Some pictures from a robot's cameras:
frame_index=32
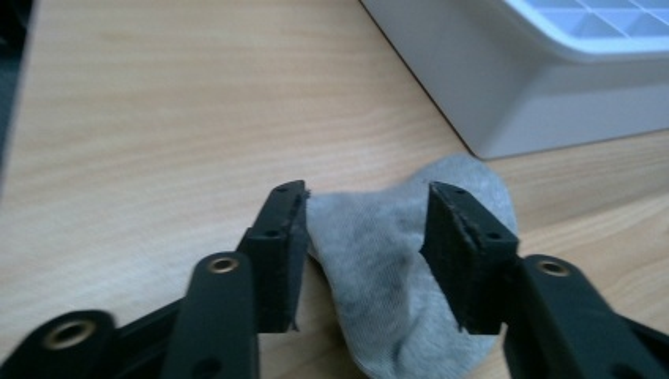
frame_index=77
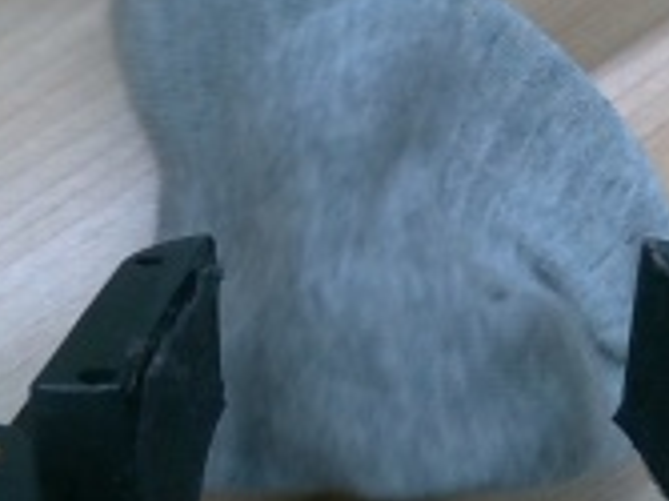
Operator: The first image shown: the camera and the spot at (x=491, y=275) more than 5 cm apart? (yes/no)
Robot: yes
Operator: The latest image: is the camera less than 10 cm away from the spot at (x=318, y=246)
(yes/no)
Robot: no
